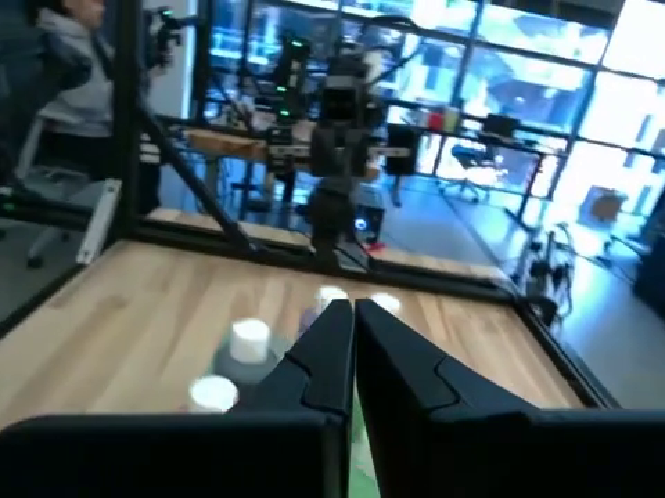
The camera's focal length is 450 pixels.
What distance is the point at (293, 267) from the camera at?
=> Looks like 0.81 m.
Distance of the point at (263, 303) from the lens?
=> I'd estimate 0.68 m.
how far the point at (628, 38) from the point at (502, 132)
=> Around 1.26 m, point to point.
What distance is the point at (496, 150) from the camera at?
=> The point at (496, 150) sits about 4.50 m away.
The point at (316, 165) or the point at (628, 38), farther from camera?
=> The point at (628, 38) sits farther back.
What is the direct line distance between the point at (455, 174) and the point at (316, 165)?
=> Close to 4.41 m.
